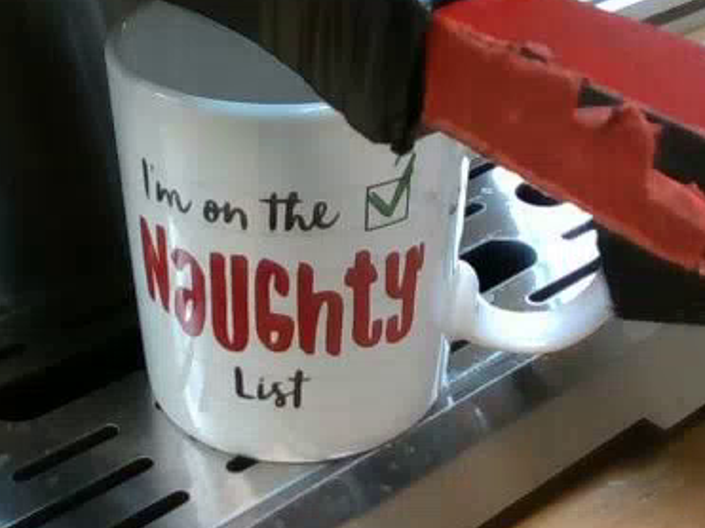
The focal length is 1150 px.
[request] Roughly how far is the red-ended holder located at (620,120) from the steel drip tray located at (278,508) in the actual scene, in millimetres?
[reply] 163 millimetres.
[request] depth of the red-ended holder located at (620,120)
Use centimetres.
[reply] 13.2 centimetres.
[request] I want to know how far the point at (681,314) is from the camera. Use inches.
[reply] 9.7 inches.
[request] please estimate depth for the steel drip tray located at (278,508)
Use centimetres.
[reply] 27.0 centimetres.
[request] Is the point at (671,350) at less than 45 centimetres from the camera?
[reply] Yes.
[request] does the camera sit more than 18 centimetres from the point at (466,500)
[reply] Yes.
